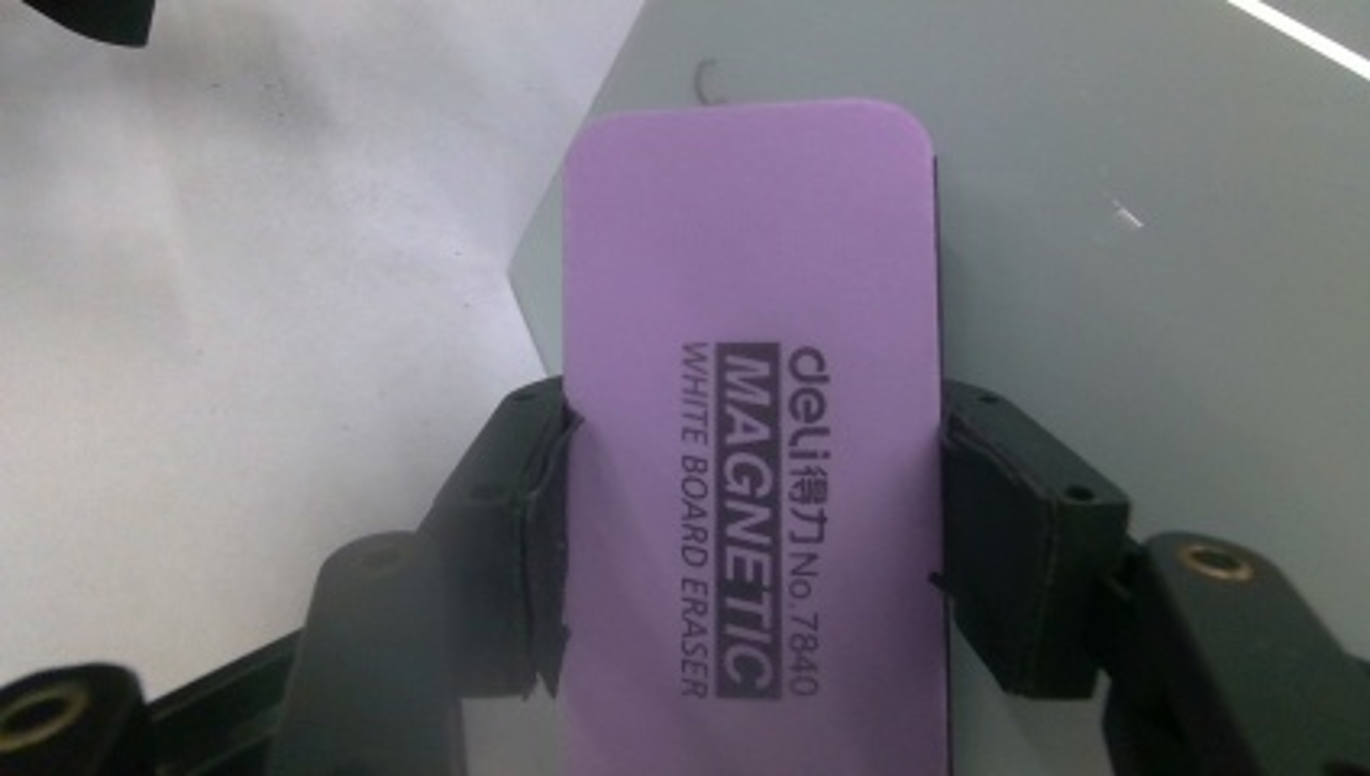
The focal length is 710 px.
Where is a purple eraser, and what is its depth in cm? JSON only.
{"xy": [757, 648], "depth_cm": 8.9}
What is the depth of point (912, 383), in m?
0.09
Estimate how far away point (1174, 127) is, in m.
0.09
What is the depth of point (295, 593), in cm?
14.9
